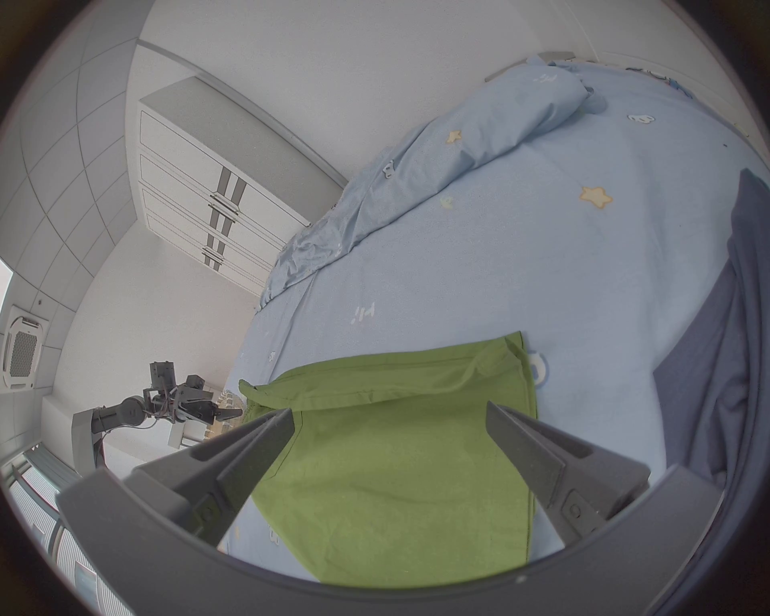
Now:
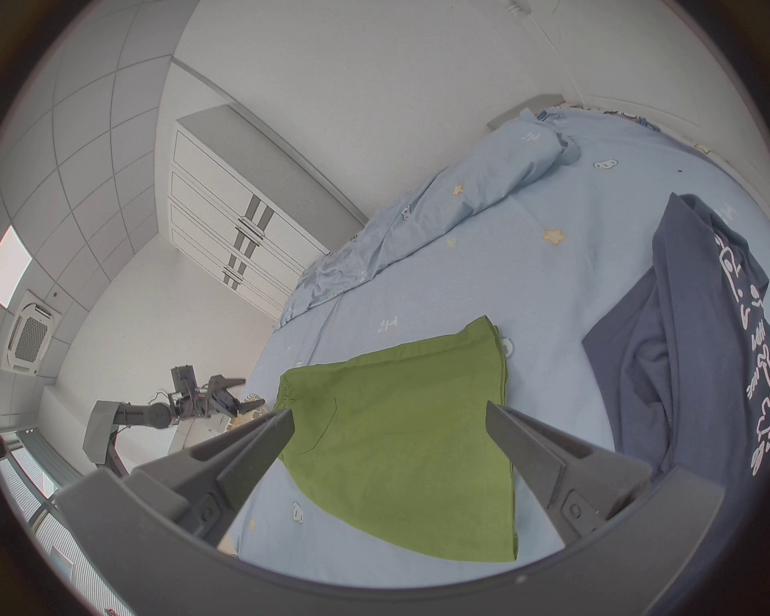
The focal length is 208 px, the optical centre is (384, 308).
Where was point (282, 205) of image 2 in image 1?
[255, 175]
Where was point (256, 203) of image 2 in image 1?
[227, 176]
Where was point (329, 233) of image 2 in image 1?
[309, 202]
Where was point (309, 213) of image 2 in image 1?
[286, 182]
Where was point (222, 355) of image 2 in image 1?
[211, 340]
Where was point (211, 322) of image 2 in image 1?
[196, 306]
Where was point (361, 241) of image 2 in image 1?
[339, 208]
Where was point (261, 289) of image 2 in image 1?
[243, 268]
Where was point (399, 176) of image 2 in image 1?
[386, 137]
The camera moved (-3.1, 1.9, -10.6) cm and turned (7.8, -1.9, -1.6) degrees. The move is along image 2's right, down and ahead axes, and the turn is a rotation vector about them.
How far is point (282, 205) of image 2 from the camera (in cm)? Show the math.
In image 1: (255, 175)
Lens distortion: too large to triangulate
Estimated depth: about 118.5 cm
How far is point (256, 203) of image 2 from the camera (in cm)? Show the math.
In image 1: (227, 176)
Lens distortion: too large to triangulate
Estimated depth: about 115.7 cm
